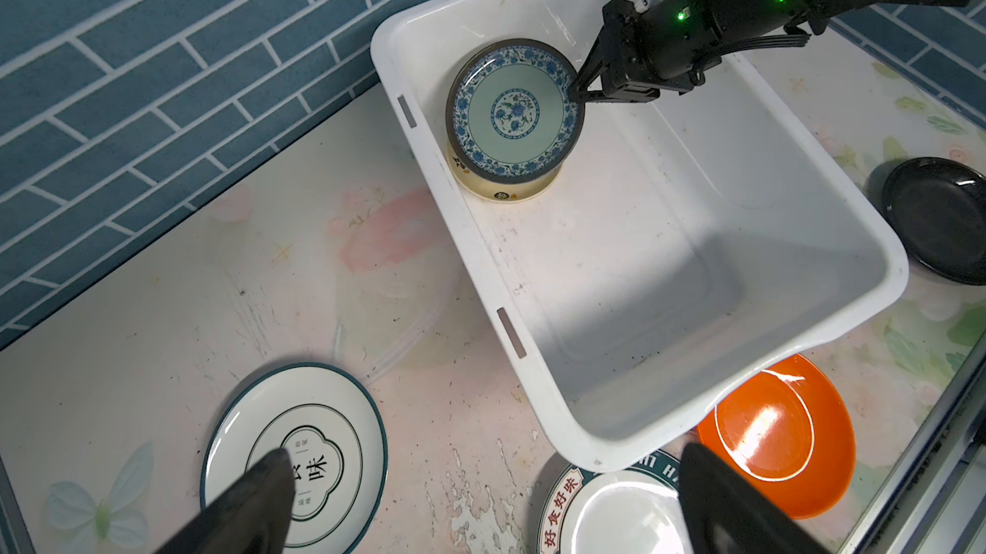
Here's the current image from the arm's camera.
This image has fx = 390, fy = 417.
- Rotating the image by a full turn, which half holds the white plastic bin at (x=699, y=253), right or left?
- Right.
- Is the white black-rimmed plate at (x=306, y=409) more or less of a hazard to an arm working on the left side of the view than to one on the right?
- More.
